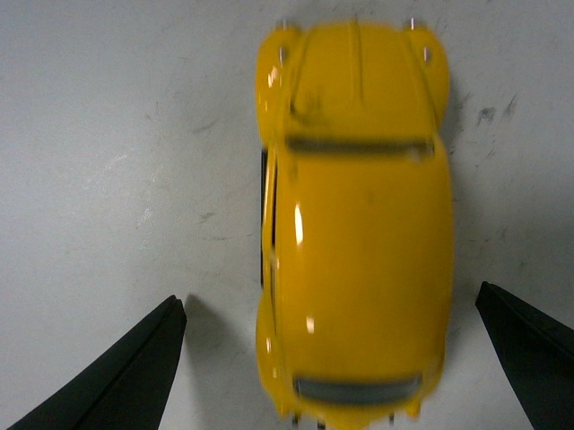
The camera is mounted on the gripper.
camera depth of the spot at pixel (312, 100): 0.073 m
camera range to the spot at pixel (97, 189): 0.102 m
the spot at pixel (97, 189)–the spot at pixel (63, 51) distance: 0.039 m
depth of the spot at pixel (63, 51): 0.098 m
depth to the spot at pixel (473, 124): 0.101 m
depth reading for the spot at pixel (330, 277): 0.070 m
